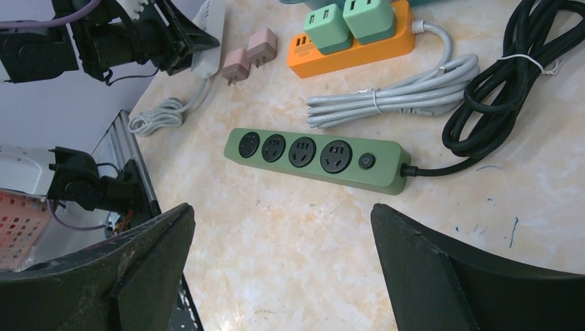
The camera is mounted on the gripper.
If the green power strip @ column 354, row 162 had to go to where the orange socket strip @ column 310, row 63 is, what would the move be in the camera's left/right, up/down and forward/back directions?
3.9 centimeters left, then 12.7 centimeters up, then 8.4 centimeters forward
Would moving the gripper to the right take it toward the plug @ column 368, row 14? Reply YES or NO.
YES
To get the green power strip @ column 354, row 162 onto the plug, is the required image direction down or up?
Up
